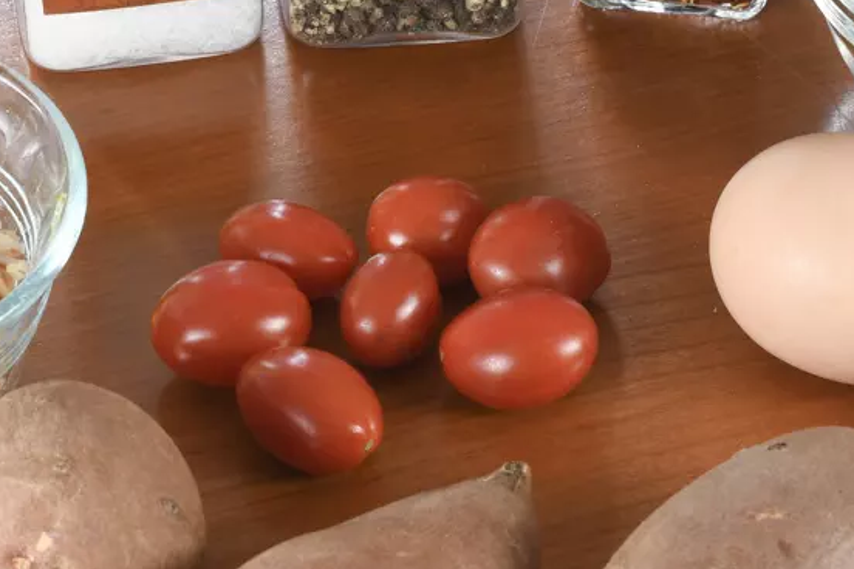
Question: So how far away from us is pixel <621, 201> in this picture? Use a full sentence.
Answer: Seen from the camera, pixel <621, 201> lies at a depth of 684 mm.

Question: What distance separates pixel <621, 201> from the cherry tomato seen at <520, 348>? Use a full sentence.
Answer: The vector from pixel <621, 201> to the cherry tomato seen at <520, 348> has a length of 78 mm.

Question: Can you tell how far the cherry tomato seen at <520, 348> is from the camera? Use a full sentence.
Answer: Looking through the camera, the cherry tomato seen at <520, 348> is about 615 mm away.

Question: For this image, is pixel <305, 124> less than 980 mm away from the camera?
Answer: yes

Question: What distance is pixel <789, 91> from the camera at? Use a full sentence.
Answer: Pixel <789, 91> sits 720 mm from the camera.

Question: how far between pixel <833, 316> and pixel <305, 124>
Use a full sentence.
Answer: Measured in 3D, the distance from pixel <833, 316> to pixel <305, 124> is 147 mm.

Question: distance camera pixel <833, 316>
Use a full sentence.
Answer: Pixel <833, 316> appears at a camera distance of 610 mm.

